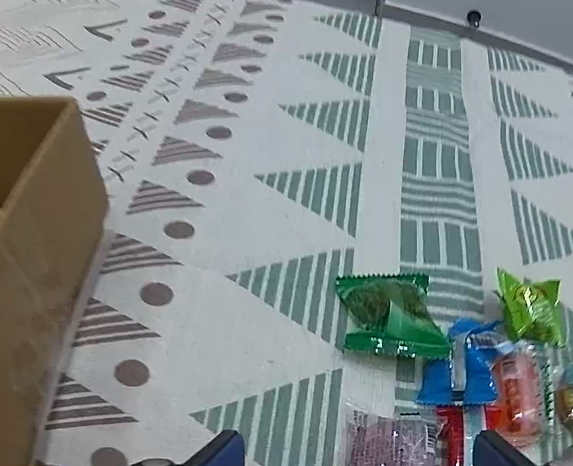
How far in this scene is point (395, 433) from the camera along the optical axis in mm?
222

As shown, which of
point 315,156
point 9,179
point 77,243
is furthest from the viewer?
point 315,156

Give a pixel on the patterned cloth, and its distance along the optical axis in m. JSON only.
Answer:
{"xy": [296, 149], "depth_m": 0.367}

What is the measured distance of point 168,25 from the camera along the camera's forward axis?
47.8 cm

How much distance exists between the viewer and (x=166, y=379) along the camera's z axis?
0.244 m

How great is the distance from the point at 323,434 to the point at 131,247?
15.4 cm

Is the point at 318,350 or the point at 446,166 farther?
the point at 446,166

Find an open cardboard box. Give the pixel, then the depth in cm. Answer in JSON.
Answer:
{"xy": [3, 297], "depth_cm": 17.8}

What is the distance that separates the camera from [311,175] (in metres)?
0.351

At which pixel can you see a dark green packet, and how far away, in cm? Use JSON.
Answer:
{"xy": [386, 317], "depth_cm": 25.0}

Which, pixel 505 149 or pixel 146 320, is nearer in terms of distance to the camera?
pixel 146 320

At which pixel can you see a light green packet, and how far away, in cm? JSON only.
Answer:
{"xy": [531, 304], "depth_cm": 26.7}

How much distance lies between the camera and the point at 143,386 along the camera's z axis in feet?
0.786

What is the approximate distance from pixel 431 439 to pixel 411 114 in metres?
0.279

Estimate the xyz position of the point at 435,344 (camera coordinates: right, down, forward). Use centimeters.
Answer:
(7.6, 5.6, 24.9)

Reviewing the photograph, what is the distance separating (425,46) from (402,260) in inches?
11.15

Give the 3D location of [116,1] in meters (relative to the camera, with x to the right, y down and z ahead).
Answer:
(-0.194, -0.261, 0.507)

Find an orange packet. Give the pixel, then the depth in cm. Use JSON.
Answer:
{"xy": [515, 397], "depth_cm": 23.6}

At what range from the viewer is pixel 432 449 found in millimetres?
217

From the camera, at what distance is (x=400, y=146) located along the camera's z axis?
384mm

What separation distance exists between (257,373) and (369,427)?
0.208ft

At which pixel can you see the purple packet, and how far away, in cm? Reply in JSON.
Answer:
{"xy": [392, 462], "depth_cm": 21.2}

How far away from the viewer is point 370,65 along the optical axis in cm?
45.6
